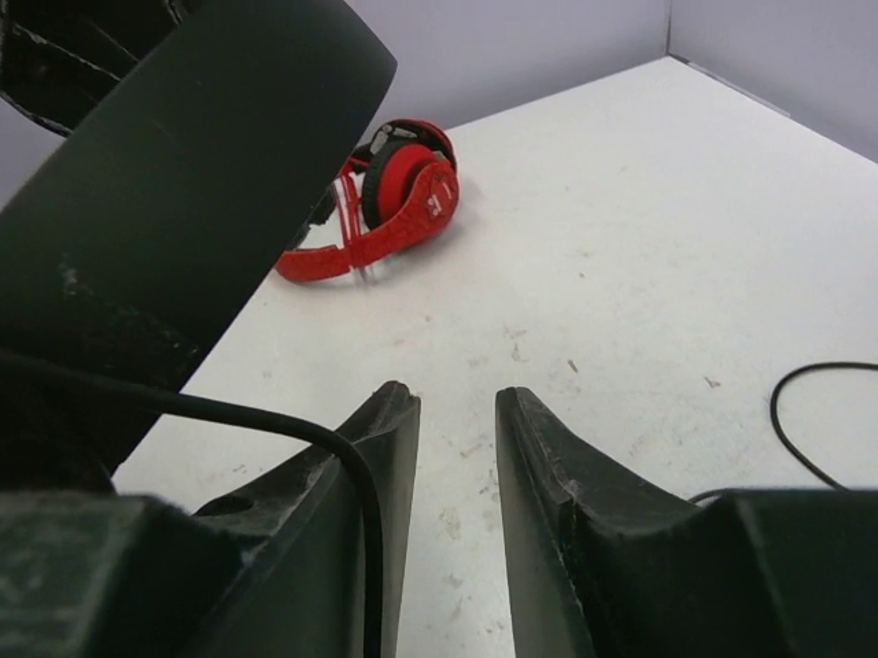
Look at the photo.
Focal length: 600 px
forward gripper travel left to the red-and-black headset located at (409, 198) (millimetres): 315
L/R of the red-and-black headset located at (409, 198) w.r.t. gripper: left
